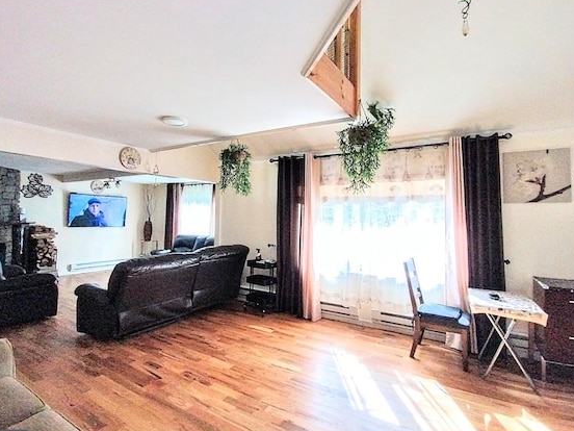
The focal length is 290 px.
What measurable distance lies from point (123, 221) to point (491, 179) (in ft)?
25.1

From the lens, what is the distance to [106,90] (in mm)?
2006

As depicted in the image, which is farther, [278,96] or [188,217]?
[188,217]

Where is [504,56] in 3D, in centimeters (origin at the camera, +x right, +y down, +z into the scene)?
(182, -133, 241)

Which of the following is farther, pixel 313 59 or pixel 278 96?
pixel 278 96

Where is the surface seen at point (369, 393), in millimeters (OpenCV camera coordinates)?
(685, 1472, 2460)

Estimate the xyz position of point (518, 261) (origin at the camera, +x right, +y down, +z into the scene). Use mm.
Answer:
(2501, 495, 3192)

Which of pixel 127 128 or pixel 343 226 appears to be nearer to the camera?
pixel 127 128

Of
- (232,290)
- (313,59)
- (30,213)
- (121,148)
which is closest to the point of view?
(313,59)

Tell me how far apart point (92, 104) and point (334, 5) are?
210 centimetres

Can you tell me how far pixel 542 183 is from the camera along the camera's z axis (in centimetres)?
308

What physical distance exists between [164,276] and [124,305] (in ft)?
1.66

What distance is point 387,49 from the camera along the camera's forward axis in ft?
8.30

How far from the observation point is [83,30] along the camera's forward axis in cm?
132

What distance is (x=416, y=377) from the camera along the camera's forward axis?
2.73 m

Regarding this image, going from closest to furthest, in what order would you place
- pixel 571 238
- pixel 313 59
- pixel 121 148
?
pixel 313 59
pixel 571 238
pixel 121 148

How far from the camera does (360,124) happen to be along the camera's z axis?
2.83 m

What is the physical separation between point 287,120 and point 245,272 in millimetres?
3244

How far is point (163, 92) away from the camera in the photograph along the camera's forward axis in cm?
206

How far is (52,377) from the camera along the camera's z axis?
2.49m

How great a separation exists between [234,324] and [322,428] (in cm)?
214

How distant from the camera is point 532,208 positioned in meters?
3.12

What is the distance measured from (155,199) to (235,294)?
4.35 metres
